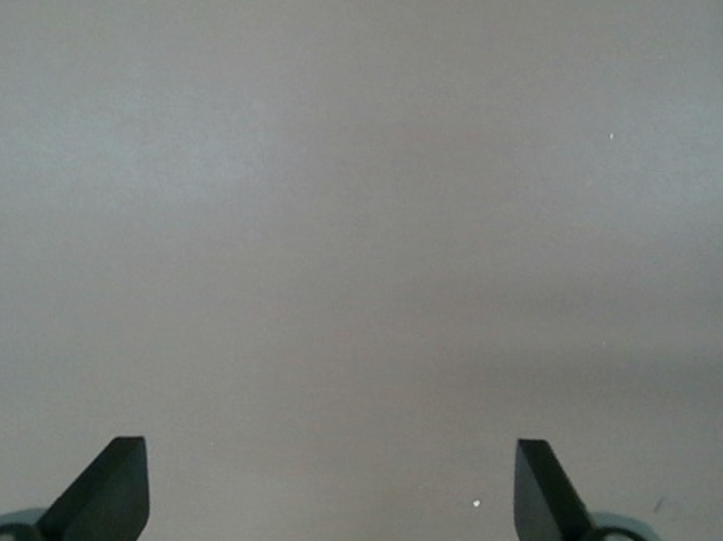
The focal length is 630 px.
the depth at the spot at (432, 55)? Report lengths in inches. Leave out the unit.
23.5

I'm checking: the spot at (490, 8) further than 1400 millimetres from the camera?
No

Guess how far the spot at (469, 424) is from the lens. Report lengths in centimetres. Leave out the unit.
63.3

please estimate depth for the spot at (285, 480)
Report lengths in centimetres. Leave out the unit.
63.8

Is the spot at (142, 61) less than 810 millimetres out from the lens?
Yes

